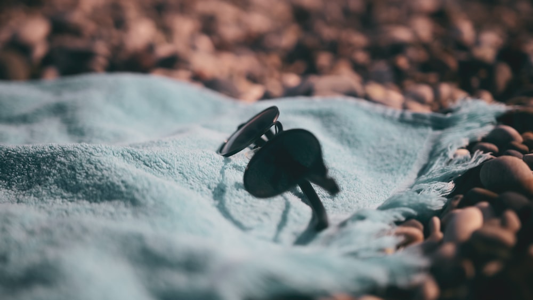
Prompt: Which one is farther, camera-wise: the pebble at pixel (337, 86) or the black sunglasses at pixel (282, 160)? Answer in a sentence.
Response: Between the pebble at pixel (337, 86) and the black sunglasses at pixel (282, 160), the one lying at greater depth is the pebble.

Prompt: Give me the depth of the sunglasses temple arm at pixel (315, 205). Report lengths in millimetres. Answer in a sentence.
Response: The sunglasses temple arm at pixel (315, 205) lies at roughly 257 mm from the camera.

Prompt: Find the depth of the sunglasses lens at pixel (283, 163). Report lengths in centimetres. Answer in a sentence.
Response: The sunglasses lens at pixel (283, 163) has a depth from the camera of 27 cm.

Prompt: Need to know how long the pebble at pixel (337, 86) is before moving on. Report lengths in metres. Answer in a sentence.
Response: The estimated length of the pebble at pixel (337, 86) is 0.06 m.

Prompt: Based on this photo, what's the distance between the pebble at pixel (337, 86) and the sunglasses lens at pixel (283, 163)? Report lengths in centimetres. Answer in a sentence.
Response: Taking depth into account, the pebble at pixel (337, 86) and the sunglasses lens at pixel (283, 163) are 21 cm apart.

